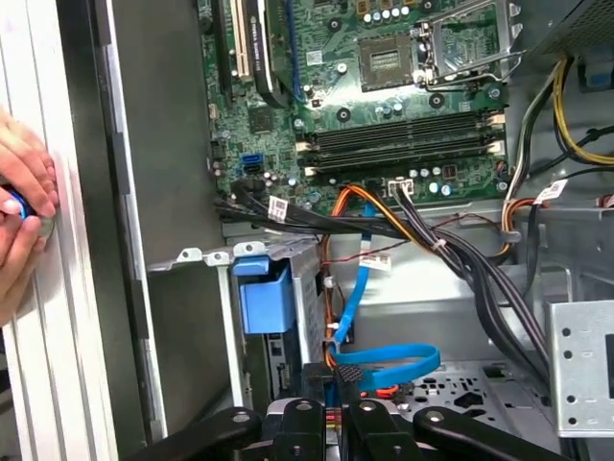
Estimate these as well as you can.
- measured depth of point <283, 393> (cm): 20
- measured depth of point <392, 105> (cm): 31
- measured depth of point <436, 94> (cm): 30
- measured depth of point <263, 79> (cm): 26
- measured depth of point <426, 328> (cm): 34
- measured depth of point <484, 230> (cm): 31
